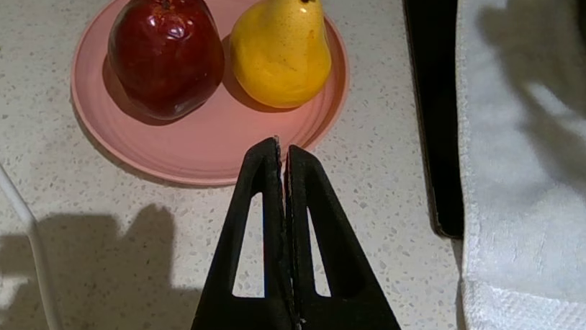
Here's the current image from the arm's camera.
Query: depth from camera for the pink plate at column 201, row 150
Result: approximately 0.318 m
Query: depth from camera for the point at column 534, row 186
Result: approximately 0.341 m
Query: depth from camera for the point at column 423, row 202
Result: approximately 0.333 m
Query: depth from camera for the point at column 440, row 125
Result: approximately 0.364 m
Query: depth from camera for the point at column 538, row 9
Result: approximately 0.430 m
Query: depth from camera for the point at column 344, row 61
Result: approximately 0.362 m
